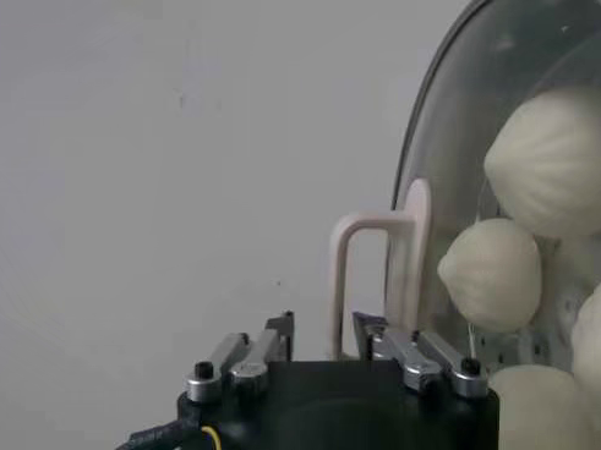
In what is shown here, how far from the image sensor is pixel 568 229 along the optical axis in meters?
0.232

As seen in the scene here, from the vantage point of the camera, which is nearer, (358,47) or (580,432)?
(580,432)

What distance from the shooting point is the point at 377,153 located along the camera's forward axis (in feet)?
1.675

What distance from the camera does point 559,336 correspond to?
0.755ft

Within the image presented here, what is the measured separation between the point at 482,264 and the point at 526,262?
0.98 inches

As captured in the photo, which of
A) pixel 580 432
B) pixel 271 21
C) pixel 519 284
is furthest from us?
pixel 271 21

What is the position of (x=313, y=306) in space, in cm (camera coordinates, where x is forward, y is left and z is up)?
(52.5, -1.8, -10.6)

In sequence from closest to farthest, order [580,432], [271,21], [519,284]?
1. [580,432]
2. [519,284]
3. [271,21]

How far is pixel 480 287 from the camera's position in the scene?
0.249 m

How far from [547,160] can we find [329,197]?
32.8 centimetres

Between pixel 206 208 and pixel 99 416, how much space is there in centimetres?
30.7

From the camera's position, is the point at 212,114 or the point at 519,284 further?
the point at 212,114

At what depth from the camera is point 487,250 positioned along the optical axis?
0.249 metres

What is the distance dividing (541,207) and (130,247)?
0.461 meters

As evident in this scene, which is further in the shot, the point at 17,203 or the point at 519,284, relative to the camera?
the point at 17,203

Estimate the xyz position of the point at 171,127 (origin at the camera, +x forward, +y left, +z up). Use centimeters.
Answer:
(50.5, 16.1, 12.2)

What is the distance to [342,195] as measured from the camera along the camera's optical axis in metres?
0.512

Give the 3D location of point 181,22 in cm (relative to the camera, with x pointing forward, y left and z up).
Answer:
(50.1, 14.8, 25.2)

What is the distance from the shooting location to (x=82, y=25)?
50.1 cm

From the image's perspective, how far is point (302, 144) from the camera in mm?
508

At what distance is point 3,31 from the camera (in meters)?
0.500

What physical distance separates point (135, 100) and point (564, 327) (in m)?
0.501

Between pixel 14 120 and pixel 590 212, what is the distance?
1.976ft
